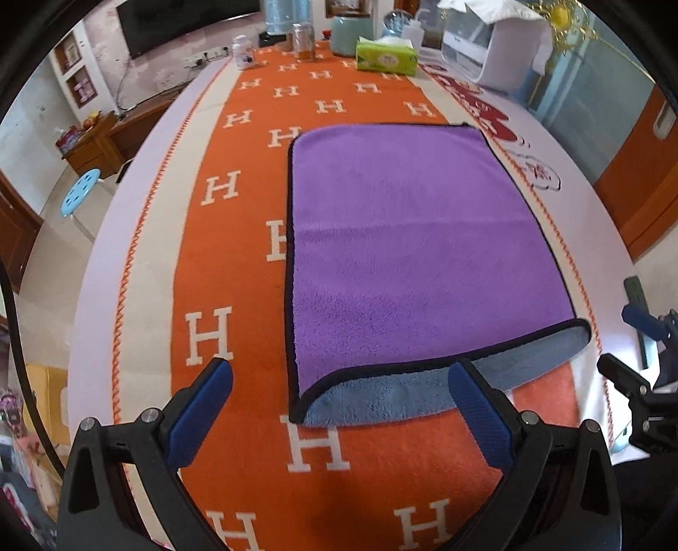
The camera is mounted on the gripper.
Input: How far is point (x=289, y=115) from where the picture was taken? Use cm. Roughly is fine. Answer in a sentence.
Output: Its depth is about 34 centimetres.
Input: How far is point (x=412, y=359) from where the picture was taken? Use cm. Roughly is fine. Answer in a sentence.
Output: Its depth is about 19 centimetres.
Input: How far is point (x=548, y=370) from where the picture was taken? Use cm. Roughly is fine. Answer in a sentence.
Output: Its depth is about 17 centimetres.
